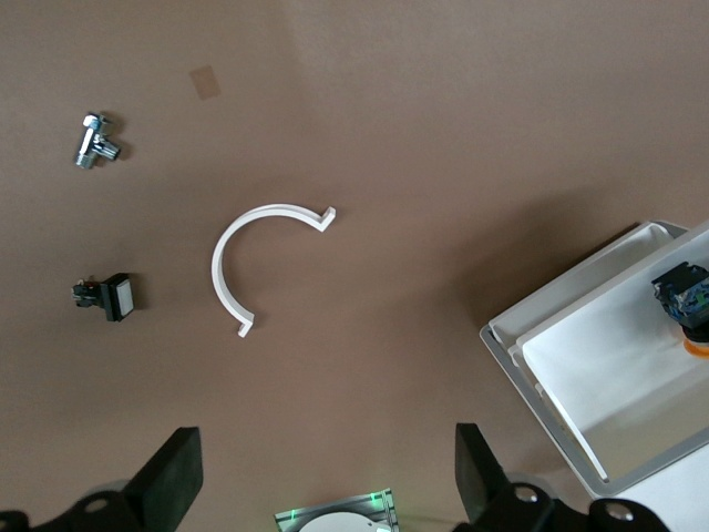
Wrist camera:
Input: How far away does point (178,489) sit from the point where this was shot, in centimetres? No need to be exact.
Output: 13
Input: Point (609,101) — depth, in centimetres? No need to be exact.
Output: 50
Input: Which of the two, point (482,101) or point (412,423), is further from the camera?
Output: point (412,423)
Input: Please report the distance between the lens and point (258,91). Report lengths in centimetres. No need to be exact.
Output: 46
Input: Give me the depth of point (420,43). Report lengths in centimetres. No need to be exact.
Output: 46
